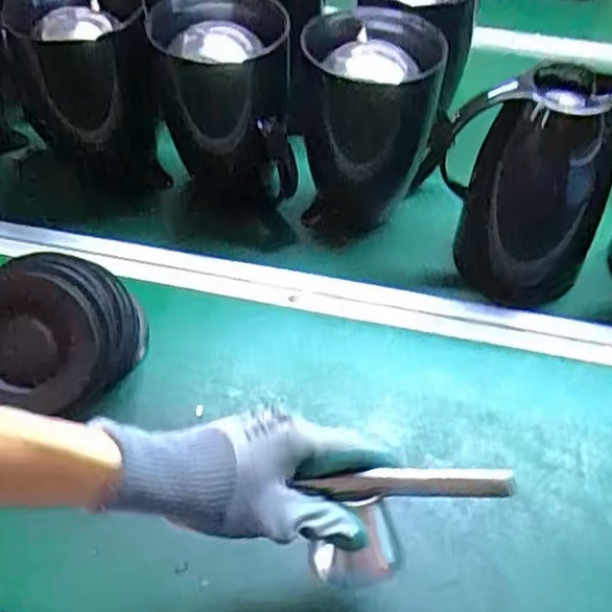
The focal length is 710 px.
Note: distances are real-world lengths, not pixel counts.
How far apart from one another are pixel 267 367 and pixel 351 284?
0.387 ft

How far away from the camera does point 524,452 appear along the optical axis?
0.584 metres

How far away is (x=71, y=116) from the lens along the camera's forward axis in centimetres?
77.4

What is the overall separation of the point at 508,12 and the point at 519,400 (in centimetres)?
76.0

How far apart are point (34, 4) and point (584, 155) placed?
0.521m

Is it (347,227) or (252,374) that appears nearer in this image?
(252,374)

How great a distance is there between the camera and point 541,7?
1154 millimetres

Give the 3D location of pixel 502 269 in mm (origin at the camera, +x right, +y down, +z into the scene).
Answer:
(193, -35, 697)

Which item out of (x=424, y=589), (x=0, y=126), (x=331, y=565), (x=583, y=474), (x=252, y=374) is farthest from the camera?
(x=0, y=126)

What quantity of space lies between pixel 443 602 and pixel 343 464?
15.7 centimetres

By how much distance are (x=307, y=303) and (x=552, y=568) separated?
31.7 centimetres

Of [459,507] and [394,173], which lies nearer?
[459,507]

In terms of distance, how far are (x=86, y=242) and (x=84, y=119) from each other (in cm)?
14.1

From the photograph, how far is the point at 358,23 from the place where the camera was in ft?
2.250

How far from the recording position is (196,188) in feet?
2.708

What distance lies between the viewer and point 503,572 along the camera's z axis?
1.704 ft

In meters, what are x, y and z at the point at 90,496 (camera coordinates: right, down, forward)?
(-0.116, 0.102, 0.383)

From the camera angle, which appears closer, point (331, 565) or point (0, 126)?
point (331, 565)

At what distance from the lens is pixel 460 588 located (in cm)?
51.2

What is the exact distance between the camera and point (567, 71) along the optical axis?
61.3 centimetres

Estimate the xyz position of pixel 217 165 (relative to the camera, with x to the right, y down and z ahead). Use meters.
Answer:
(-0.095, -0.152, 0.789)

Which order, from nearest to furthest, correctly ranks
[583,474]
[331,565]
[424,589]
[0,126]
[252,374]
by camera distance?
[331,565] < [424,589] < [583,474] < [252,374] < [0,126]

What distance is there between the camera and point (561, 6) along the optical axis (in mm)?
1164
